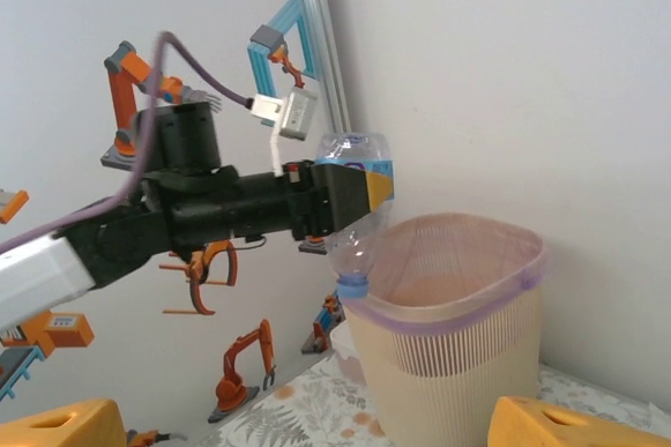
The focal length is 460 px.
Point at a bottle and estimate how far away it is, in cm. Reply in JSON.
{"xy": [351, 228], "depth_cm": 41.2}
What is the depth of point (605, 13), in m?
0.56
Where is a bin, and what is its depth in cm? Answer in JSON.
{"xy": [452, 372], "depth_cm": 53.3}
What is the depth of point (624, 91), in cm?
57.1
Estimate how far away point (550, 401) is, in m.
0.71
